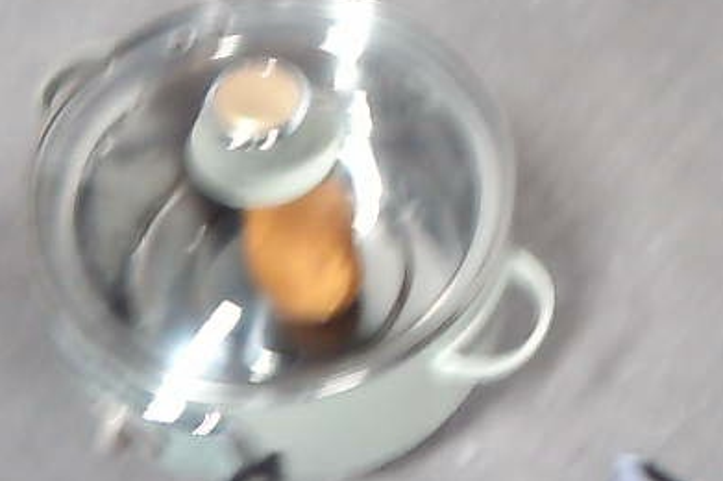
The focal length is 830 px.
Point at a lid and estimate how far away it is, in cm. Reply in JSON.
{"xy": [167, 319], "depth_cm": 48.6}
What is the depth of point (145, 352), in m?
0.39
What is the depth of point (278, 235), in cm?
44.0
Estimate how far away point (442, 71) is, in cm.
44.9
